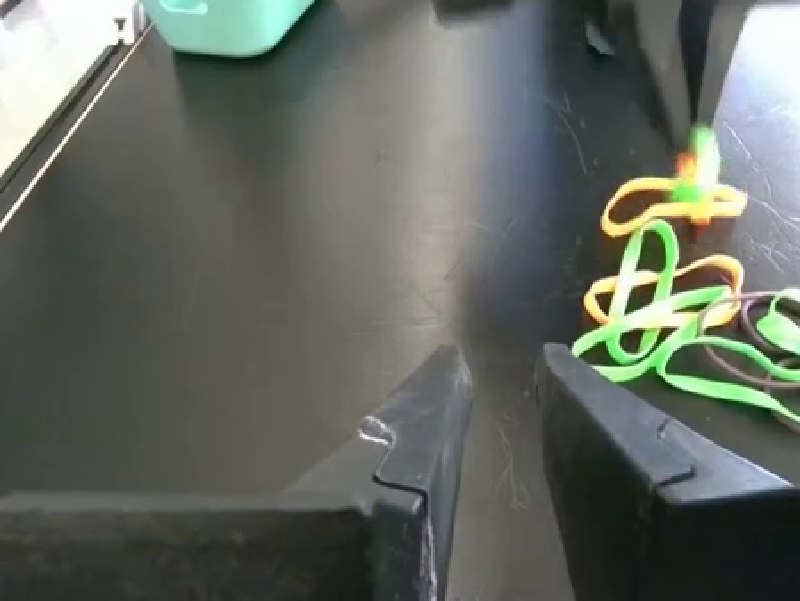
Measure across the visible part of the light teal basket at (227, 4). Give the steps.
True size ≈ 11.0 cm
Edge pixels: (145, 8), (307, 8)
Apparent size = 307 - 145 = 162 px
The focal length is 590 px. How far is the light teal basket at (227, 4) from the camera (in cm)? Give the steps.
Depth = focal length · true size / apparent size = 590 · 11.0 / 162 = 40.1 cm
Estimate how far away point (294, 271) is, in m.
0.28
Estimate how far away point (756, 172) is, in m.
0.31
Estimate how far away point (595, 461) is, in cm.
7.6
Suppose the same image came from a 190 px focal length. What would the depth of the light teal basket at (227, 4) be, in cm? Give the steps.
Depth = focal length · true size / apparent size = 190 · 11.0 / 162 = 12.9 cm
